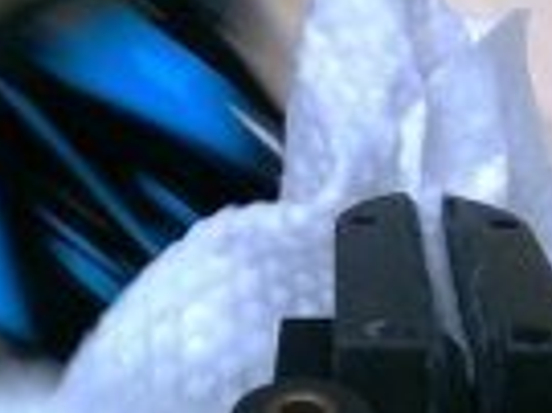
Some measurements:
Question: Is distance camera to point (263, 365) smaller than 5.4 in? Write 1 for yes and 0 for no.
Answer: 1

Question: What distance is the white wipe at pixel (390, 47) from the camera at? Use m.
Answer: Approximately 0.118 m.

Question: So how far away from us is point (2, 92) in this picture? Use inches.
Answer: Approximately 5.4 in.

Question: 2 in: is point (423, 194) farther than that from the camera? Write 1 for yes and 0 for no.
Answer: 1

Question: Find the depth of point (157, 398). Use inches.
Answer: Approximately 3.8 in.

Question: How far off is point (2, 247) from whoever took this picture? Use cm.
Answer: Approximately 13.0 cm.

